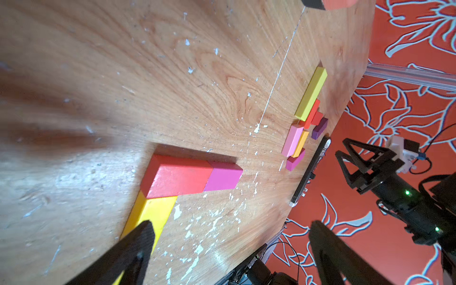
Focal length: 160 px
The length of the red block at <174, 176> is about 0.060 m.
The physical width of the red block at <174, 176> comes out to 0.033 m.
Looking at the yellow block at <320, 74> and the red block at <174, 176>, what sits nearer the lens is the red block.
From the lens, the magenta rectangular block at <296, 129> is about 0.300 m away.
